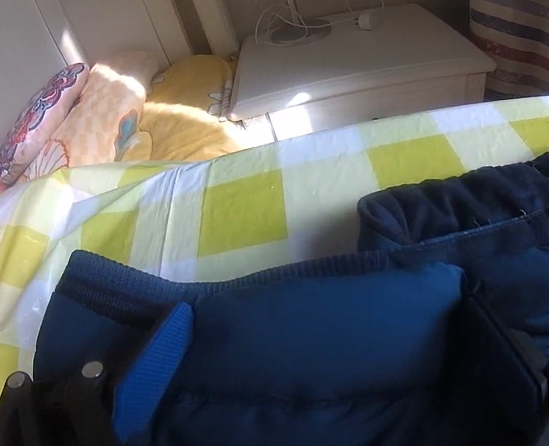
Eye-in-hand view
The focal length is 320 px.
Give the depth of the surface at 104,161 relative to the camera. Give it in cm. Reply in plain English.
Seen from the camera, the surface at 104,161 lies at a depth of 56.5 cm.
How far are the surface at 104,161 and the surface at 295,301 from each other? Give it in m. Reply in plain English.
The actual distance between the surface at 104,161 and the surface at 295,301 is close to 0.596 m.
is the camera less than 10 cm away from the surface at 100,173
No
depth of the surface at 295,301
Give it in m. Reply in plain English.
The camera is separated from the surface at 295,301 by 0.099 m.
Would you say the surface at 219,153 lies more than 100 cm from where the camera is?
No
